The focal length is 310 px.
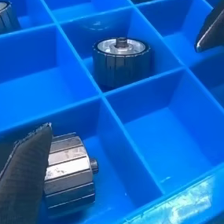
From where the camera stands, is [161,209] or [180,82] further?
[180,82]

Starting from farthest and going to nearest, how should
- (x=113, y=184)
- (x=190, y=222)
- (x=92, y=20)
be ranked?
(x=92, y=20)
(x=113, y=184)
(x=190, y=222)

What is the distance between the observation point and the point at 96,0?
230 millimetres

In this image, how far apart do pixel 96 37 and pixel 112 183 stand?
0.308 feet

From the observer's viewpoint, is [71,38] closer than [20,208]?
No

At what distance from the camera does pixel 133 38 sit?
20.2cm

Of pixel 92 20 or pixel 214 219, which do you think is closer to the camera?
pixel 214 219

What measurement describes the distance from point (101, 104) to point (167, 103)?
0.170ft

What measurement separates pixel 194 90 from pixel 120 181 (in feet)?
0.21

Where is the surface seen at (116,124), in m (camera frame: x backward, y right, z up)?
(-0.145, 0.002, -0.006)

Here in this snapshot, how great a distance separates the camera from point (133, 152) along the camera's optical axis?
0.14 meters

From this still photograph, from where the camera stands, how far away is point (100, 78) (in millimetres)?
189

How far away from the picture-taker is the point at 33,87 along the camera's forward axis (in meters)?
0.19

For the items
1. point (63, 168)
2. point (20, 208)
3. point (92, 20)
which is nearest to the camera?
point (20, 208)

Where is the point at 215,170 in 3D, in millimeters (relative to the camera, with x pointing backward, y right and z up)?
(-117, 39, -22)

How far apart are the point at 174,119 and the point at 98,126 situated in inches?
1.95

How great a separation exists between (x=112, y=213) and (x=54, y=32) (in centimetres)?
10.4

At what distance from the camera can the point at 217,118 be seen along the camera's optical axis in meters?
0.16

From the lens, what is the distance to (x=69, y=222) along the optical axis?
14.3 centimetres

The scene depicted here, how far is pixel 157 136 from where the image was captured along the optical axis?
0.18m

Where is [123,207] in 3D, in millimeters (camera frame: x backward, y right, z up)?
(-149, 6, -46)

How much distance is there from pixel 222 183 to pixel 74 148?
64 mm

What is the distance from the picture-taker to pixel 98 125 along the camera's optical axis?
6.45 inches
